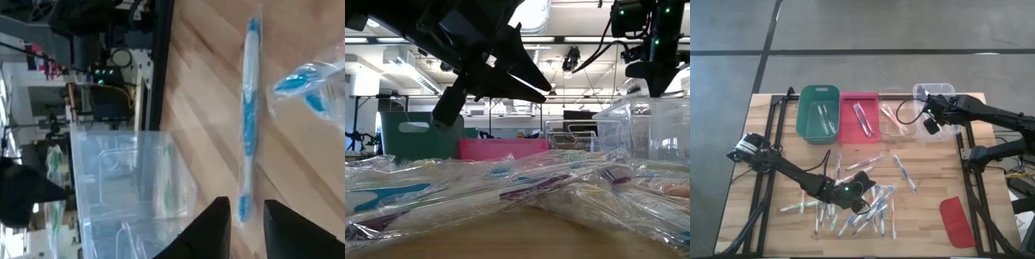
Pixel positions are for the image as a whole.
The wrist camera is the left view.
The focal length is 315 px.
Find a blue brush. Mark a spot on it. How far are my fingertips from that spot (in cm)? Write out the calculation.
Where the fingertips would meet: pixel (246, 210), depth ≈ 11.0 cm
Blue brush: pixel (246, 114), depth ≈ 27.9 cm
Forward = object depth − fingertip depth = 27.9 − 11.0 = 16.9 cm
Right of the fingertips ≈ 1.6 cm
Down from the fingertips ≈ -5.6 cm
Straight-line distance = √(forward² + right² + down²) = √(16.9² + 1.6² + (-5.6)²) = 17.9 cm
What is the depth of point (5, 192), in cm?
32.0
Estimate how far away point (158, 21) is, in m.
0.450
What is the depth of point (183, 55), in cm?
42.7
